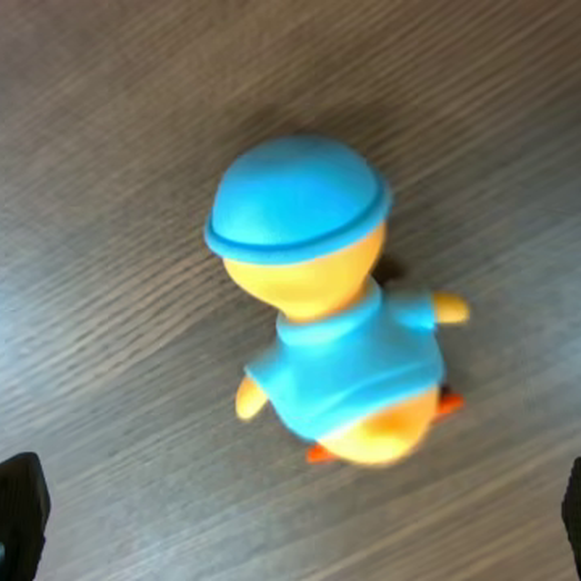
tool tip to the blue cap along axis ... 0.063 m.
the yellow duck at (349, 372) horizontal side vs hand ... Right.
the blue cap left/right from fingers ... Left: 0.002 m.
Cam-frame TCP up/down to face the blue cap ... Up.
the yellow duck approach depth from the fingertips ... 0.058 m.
